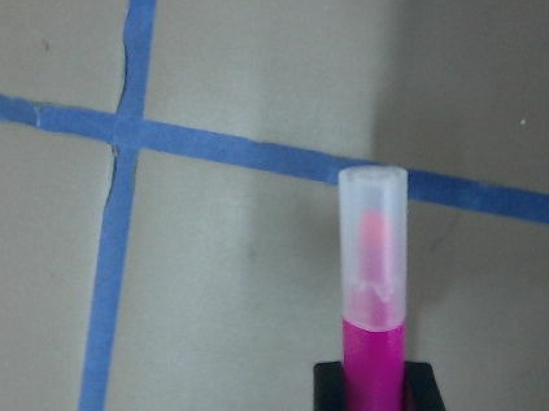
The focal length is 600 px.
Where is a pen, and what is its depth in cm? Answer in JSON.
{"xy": [371, 189], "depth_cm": 14.1}
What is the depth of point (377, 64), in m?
0.195
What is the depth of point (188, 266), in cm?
21.2
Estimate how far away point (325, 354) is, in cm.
21.4
